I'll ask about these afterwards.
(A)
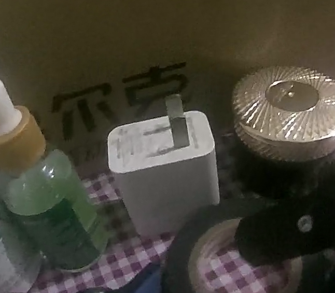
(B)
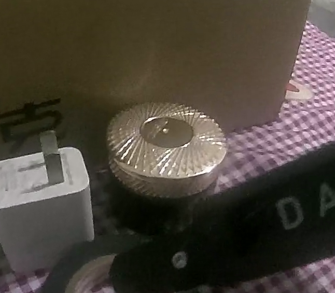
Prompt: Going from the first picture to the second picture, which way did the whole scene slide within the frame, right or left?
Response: Left

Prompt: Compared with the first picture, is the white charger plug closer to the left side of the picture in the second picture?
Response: Yes

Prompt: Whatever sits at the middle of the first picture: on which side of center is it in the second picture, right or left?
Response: Left

